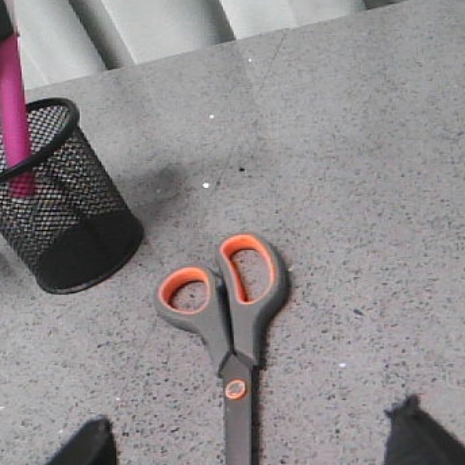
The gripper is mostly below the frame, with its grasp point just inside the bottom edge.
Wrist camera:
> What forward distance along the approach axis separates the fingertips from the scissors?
about 22.7 cm
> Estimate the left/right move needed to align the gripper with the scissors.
left by 0.9 cm
